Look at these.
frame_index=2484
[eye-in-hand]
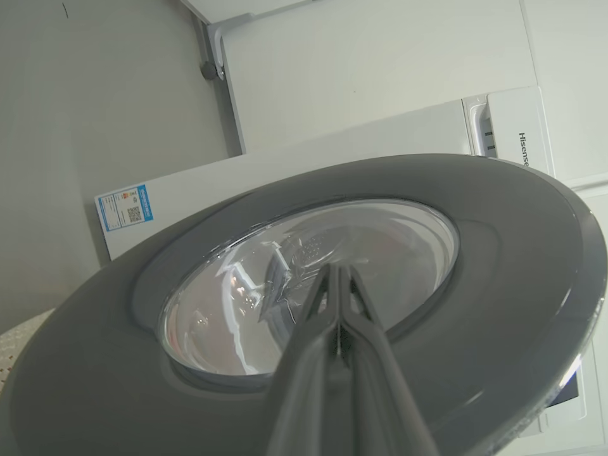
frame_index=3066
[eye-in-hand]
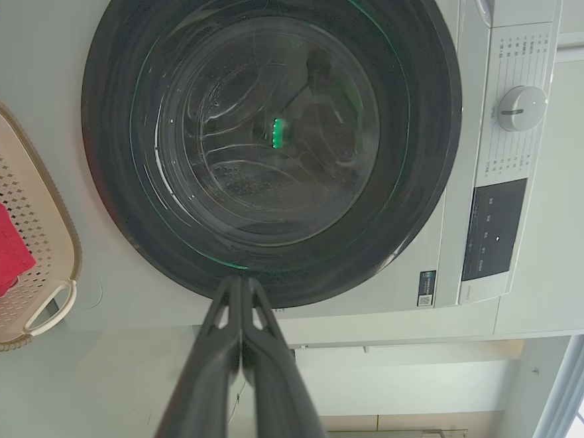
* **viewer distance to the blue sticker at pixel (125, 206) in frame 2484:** 22 inches
